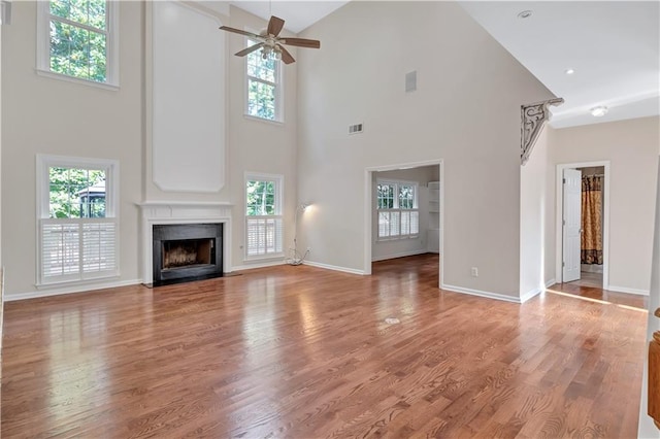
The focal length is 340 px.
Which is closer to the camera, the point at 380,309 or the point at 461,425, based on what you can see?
the point at 461,425

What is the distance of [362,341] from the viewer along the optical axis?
340 cm

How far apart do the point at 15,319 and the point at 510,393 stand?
5193 millimetres

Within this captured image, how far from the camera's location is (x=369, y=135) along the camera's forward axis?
21.9 feet

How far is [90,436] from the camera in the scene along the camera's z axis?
6.50 feet

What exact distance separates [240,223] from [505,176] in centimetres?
512

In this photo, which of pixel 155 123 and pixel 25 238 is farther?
pixel 155 123

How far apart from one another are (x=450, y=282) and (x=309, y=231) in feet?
11.5

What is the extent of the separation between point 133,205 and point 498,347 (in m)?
5.84

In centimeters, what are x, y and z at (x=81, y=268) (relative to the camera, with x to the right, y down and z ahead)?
(-390, 77, 542)

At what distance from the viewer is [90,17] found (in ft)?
18.4

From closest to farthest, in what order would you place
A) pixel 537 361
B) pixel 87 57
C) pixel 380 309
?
pixel 537 361 < pixel 380 309 < pixel 87 57

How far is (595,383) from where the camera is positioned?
2.59 m

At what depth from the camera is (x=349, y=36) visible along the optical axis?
7.07 m

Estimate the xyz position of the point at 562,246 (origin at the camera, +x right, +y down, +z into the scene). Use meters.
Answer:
(4.08, 0.48, 6.05)

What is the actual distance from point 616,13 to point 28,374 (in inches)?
204

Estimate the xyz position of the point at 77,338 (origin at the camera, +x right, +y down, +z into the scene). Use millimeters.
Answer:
(-2542, 1201, 3473)

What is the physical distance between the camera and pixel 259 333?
362 cm

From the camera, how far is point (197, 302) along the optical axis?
4.86 m

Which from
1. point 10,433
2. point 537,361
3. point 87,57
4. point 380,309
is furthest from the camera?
point 87,57

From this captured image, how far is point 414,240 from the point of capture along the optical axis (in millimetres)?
10047

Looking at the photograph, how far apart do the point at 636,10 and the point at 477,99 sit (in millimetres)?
2774

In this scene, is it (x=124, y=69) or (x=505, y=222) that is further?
(x=124, y=69)
